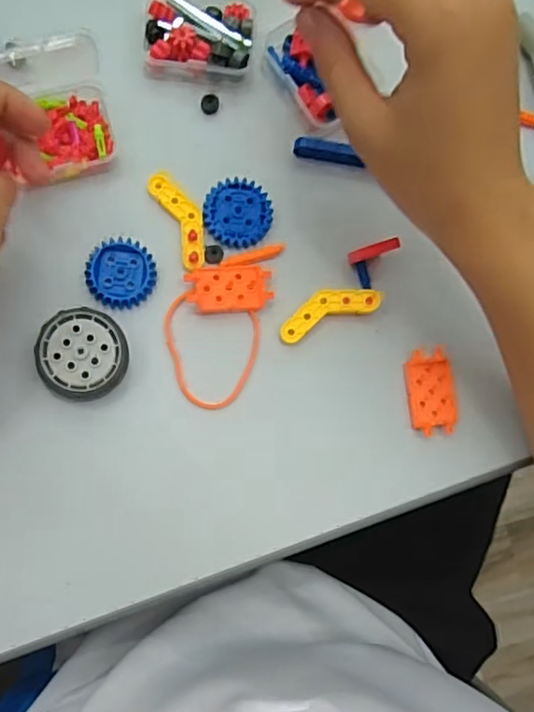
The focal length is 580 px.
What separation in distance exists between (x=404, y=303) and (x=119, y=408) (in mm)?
175

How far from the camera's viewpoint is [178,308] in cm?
33.2

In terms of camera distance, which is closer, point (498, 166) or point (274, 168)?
point (498, 166)

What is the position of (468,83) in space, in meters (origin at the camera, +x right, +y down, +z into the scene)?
(0.076, -0.104, 0.248)

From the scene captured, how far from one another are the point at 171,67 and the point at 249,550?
0.282 meters

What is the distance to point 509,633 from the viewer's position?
39.52 inches

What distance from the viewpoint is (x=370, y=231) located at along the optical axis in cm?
35.6

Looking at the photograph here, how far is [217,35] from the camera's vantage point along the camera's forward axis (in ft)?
1.151

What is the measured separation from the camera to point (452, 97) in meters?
0.250

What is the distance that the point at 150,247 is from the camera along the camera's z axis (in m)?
0.336

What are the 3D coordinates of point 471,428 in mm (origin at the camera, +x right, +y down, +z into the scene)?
(118, 44, 350)

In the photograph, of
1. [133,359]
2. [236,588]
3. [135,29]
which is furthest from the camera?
[236,588]

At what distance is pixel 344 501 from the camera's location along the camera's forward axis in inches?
13.45

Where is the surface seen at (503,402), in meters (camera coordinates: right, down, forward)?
(0.135, 0.029, 0.352)

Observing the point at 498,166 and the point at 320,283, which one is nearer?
the point at 498,166

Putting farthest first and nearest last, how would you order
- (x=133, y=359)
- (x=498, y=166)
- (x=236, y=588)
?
(x=236, y=588)
(x=133, y=359)
(x=498, y=166)

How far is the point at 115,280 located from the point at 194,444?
0.104 metres

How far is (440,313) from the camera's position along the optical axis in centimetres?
35.0

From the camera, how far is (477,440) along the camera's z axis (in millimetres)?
350

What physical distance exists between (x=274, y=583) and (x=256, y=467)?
0.143 meters

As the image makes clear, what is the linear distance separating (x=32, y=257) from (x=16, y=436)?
0.103m

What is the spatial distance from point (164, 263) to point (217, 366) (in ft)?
0.218

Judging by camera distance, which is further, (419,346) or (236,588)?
(236,588)
